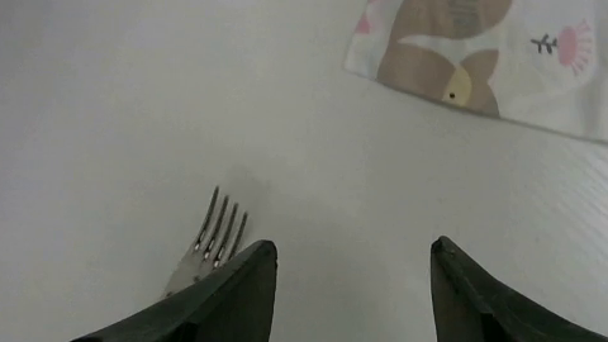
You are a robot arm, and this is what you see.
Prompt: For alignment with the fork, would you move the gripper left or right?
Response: left

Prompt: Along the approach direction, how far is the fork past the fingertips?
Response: 5.3cm

